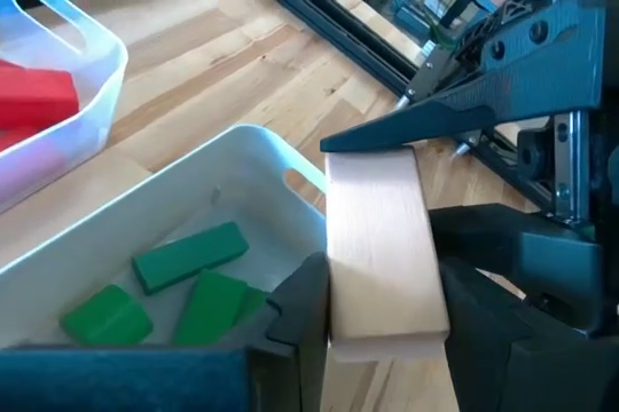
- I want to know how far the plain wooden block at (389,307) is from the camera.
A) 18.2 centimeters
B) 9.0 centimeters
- B
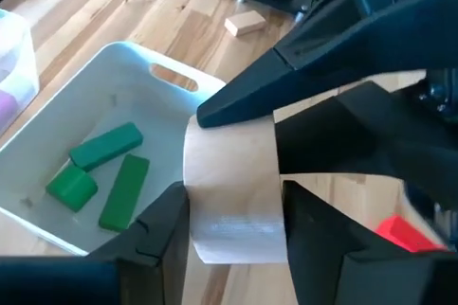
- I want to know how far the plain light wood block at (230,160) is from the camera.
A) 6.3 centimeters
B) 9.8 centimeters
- B
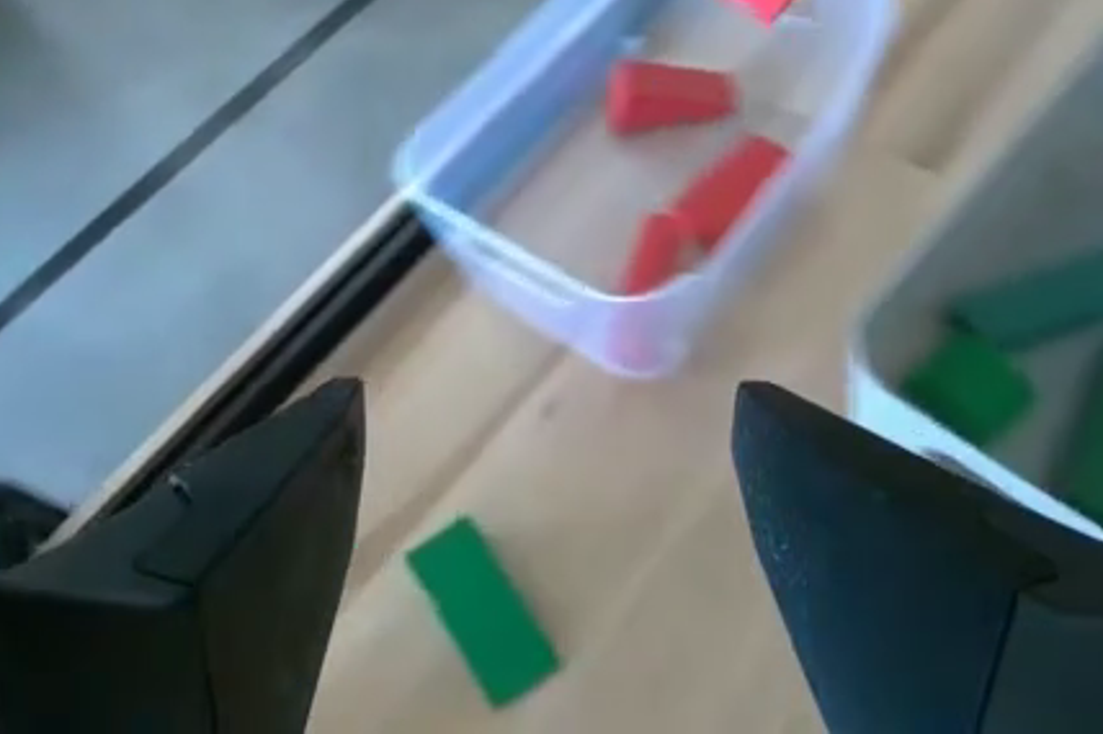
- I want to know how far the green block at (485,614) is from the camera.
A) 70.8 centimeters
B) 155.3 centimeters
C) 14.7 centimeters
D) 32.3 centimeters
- D
